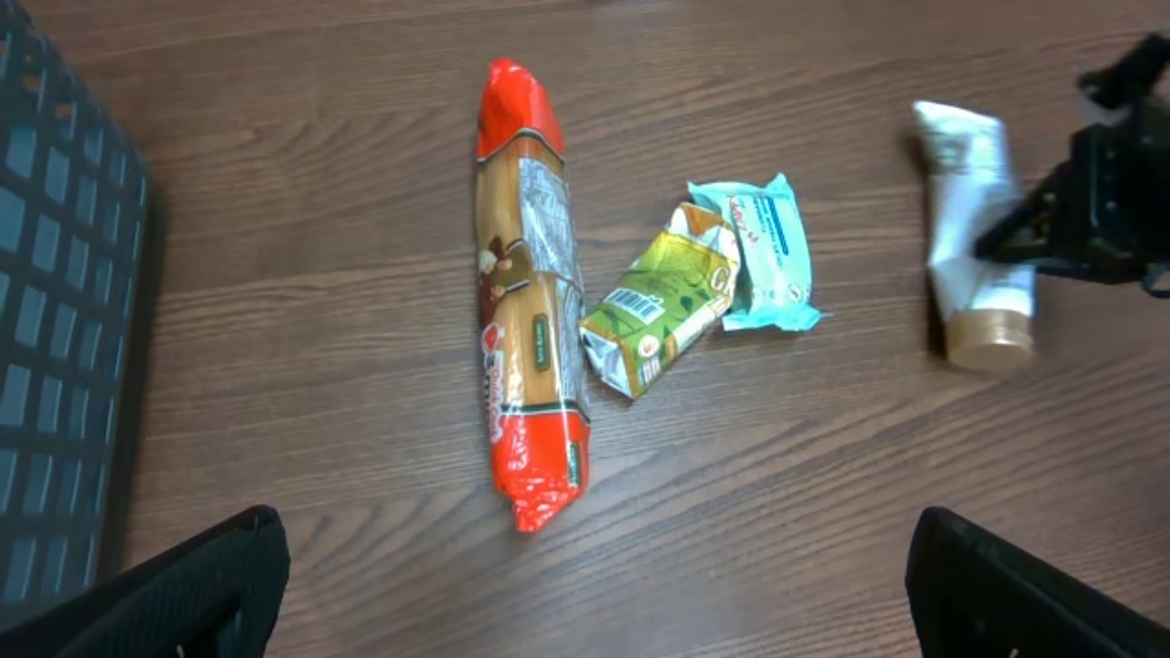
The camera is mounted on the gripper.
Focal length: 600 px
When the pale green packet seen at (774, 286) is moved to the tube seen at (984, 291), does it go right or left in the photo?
right
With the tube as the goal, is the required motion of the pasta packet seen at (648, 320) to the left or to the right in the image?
right
